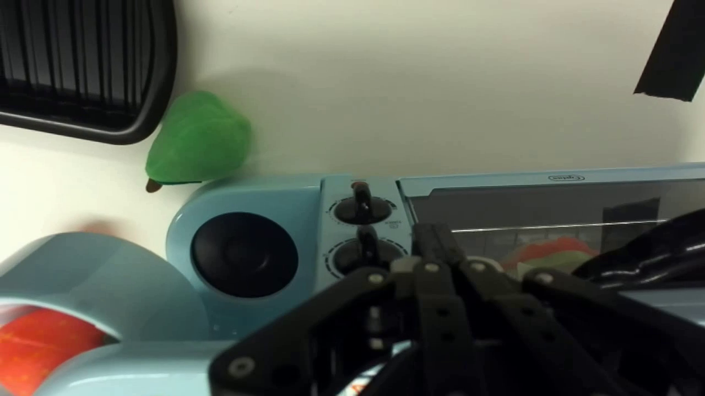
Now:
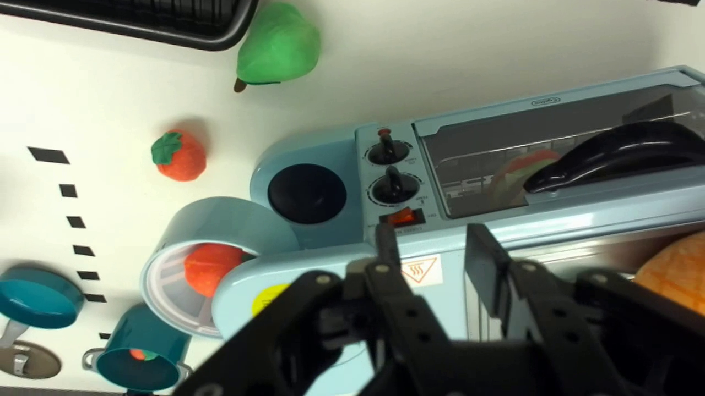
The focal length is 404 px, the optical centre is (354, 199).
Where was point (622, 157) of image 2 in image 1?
hidden
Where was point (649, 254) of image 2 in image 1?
out of view
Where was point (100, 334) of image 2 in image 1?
out of view
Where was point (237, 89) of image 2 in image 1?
[149, 189]
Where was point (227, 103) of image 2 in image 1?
[143, 203]
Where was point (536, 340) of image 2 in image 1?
on the gripper
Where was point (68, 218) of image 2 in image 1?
out of view
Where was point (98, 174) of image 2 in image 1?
out of view
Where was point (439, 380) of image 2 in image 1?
on the gripper
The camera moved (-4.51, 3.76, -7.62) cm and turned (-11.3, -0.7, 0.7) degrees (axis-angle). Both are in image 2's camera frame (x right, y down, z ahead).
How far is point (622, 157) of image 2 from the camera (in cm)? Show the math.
In image 1: hidden, so can't triangulate
Depth by eye: about 26.4 cm
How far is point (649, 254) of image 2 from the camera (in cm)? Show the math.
In image 1: out of view, so can't triangulate
Depth by eye: about 27.3 cm
